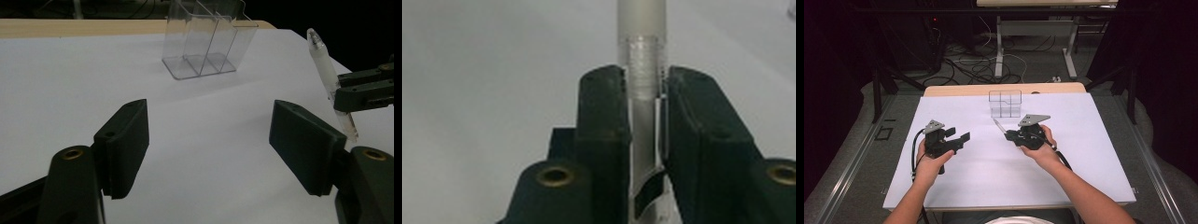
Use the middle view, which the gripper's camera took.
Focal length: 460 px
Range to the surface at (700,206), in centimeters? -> 7.3 centimeters
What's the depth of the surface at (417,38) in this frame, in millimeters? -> 283 millimeters
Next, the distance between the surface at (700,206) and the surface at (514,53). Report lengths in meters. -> 0.212 meters
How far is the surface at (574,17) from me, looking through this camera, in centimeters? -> 28.4 centimeters
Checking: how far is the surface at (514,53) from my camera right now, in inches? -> 10.6 inches
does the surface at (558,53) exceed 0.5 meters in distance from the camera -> no
